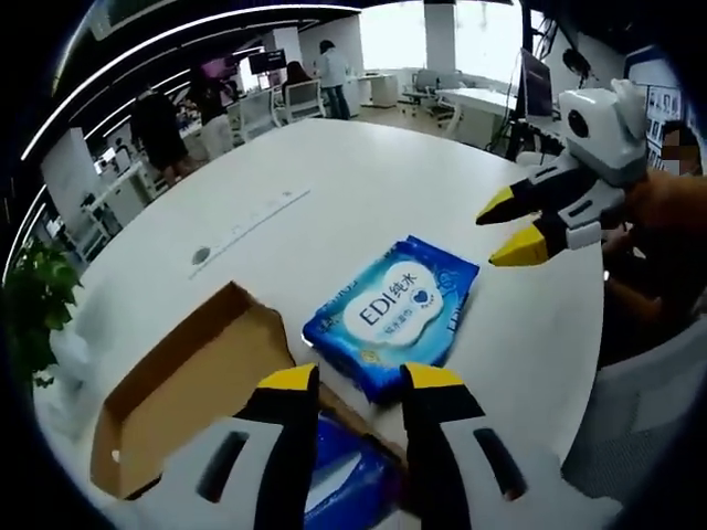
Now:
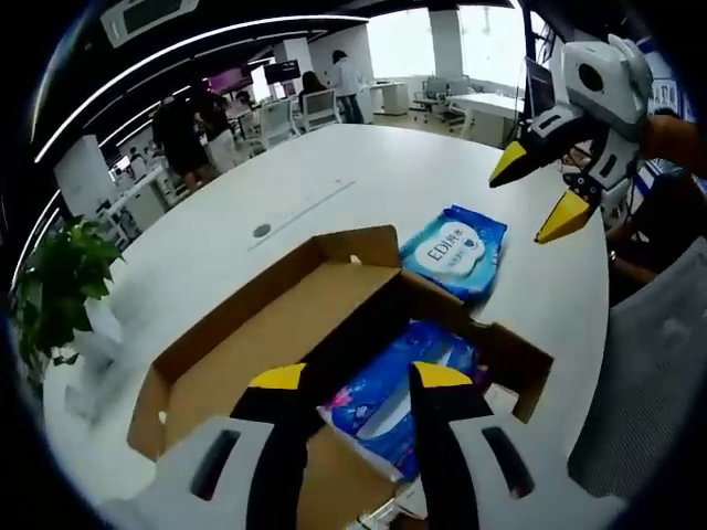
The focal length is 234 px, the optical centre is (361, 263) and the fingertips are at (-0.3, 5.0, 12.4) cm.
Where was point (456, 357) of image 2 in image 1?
[363, 472]
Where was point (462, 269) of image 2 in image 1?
[403, 338]
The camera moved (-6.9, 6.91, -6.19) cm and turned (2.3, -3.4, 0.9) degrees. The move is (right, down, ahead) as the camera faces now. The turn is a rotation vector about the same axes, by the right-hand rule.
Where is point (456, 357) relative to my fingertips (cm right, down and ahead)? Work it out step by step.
In image 1: (363, 472)
Lens distortion: too large to triangulate
Estimated depth ≈ 16.8 cm
Right of the camera ≈ 7.8 cm
Down from the camera ≈ 7.7 cm
From the fingertips = (right, down, depth) - fingertips = (7.8, 7.7, 16.8) - (-0.3, 5.0, 12.4) = (8.1, 2.7, 4.4) cm
Between the fingers? no
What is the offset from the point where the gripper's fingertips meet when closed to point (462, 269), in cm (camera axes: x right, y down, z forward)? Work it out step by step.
In image 1: (403, 338)
Lens distortion: small
With the camera's turn undone = (403, 338) rotated by (-2.3, 3.4, -0.9) degrees = (419, 349)
Disparity in y = 349 - 269 = 80 px
Pixels from centre = 349 - 263 = 86 px
Depth = (focal length * move down - pixels from centre * move ahead) / disparity = (234 * 6.91 - 86 * (-6.19)) / 80 = (1616.94 - (-532.34)) / 80 = 2149.28 / 80 = 26.9 cm
Right of the camera ≈ 12.4 cm
Down from the camera ≈ 0.8 cm
From the fingertips = (right, down, depth) - fingertips = (12.4, 0.8, 26.9) - (-0.3, 5.0, 12.4) = (12.7, -4.2, 14.5) cm
Between the fingers? no
